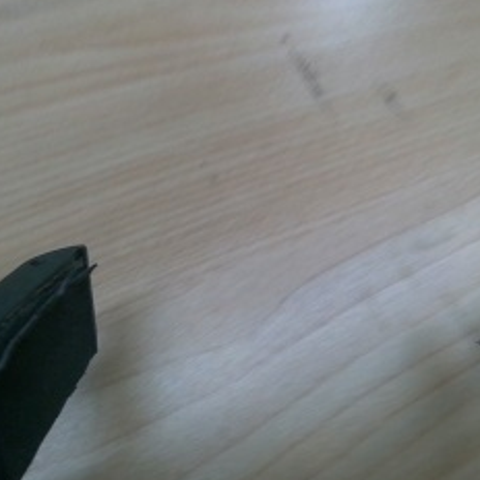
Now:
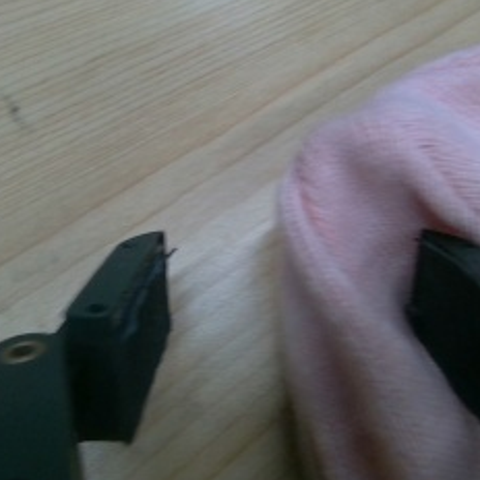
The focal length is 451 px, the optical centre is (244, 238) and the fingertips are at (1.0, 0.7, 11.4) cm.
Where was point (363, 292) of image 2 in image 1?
out of view
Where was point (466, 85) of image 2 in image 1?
out of view
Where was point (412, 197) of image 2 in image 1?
out of view
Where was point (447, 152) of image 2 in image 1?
out of view
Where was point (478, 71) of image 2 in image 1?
out of view
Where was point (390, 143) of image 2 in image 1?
out of view
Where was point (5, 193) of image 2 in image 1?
[391, 169]
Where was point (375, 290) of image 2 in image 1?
out of view
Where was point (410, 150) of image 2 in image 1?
out of view
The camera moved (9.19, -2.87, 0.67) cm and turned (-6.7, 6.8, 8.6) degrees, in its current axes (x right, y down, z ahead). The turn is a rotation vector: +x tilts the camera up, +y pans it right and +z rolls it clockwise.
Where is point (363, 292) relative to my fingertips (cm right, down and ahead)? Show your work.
In image 1: out of view, so can't triangulate
Depth ≈ 10.1 cm
Right of the camera = (x − centre x) × depth ÷ focal length = (363 − 244) × 10.1 ÷ 451 = 2.7 cm
Down from the camera = (y − centre y) × depth ÷ focal length = (292 − 238) × 10.1 ÷ 451 = 1.2 cm
From the fingertips = (right, down, depth) − fingertips = (2.7, 1.2, 10.1) − (1.0, 0.7, 11.4) = (1.7, 0.5, -1.3) cm
Would closing now pinch that exact spot? yes
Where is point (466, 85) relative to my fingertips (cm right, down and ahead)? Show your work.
In image 1: out of view, so can't triangulate
Depth ≈ 13.1 cm
Right of the camera = (x − centre x) × depth ÷ focal length = (466 − 244) × 13.1 ÷ 451 = 6.4 cm
Down from the camera = (y − centre y) × depth ÷ focal length = (85 − 238) × 13.1 ÷ 451 = -4.4 cm
From the fingertips = (right, down, depth) − fingertips = (6.4, -4.4, 13.1) − (1.0, 0.7, 11.4) = (5.4, -5.1, 1.7) cm
Would closing now pinch that exact spot? no
